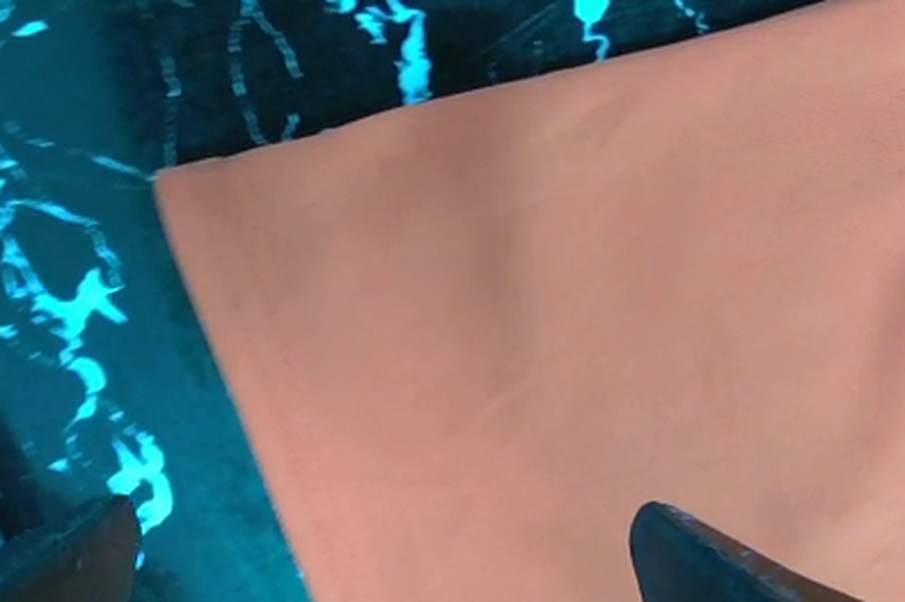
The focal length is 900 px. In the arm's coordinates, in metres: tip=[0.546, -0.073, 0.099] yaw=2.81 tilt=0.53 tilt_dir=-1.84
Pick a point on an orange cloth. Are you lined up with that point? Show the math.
Orange cloth: at (775, 278)
Where the gripper would land: (398, 376)
Offset right in the image ~ 0.090 m
Offset up in the image ~ 0.028 m
Image right, in the arm's axes = (cos(yaw), sin(yaw)) = (cos(2.81), sin(2.81)) = (-0.946, 0.326)
Image up, in the arm's axes = (-sin(yaw), cos(yaw)) = (-0.326, -0.946)
Move = offset right * image right + offset up * image up = 0.090 * (-0.946, 0.326) + 0.028 * (-0.326, -0.946) = (-0.094, 0.003) m
New position = tip + move = (0.546, -0.073) + (-0.094, 0.003) = (0.452, -0.070) m
Length of the move = sqrt((-0.094)**2 + 0.003**2) = 0.094 m
Lined up (within 0.02 m)? 0.094 >= 0.02, so no
